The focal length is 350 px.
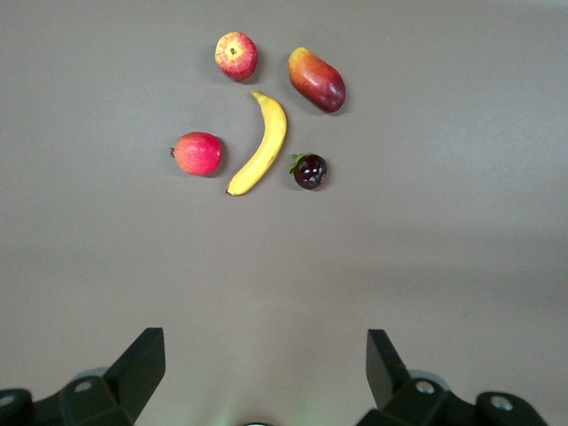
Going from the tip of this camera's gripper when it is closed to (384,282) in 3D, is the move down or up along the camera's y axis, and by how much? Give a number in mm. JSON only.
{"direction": "down", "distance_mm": 63}

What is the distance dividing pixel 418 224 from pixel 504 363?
12.95 inches

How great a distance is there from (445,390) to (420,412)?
17 millimetres

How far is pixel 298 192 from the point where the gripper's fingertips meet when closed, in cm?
48.8

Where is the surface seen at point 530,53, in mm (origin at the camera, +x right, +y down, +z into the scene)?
(422, -283, 591)

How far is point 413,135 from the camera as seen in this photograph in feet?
2.024

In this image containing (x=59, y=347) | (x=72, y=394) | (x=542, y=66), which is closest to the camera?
(x=72, y=394)

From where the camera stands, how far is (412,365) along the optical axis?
675 millimetres

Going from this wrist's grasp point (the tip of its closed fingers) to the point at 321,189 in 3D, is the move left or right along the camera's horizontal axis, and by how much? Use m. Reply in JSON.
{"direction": "right", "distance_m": 0.075}

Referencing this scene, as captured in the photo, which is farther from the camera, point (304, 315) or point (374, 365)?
point (304, 315)

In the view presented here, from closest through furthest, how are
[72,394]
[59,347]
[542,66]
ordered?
[72,394] → [542,66] → [59,347]

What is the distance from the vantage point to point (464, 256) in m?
0.641

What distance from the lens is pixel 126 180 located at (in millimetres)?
649

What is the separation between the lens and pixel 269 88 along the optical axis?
61.8 centimetres

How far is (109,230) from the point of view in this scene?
0.664 m

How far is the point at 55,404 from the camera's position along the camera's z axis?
0.102 meters

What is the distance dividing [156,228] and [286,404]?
17.32 inches

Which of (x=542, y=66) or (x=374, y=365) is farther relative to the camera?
(x=542, y=66)

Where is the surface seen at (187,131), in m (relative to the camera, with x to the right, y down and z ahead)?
(-0.183, -0.157, 0.633)

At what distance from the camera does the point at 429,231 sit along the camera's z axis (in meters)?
0.637

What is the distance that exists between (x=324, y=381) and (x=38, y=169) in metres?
0.694

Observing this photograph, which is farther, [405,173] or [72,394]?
[405,173]

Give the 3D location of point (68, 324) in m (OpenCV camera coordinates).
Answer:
(-0.444, 0.219, 0.694)

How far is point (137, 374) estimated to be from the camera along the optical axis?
123mm

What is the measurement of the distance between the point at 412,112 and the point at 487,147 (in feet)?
0.494

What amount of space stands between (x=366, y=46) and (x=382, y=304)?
1.557 ft

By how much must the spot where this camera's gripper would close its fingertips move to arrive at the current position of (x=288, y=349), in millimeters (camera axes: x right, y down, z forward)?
(14, 201, 518)
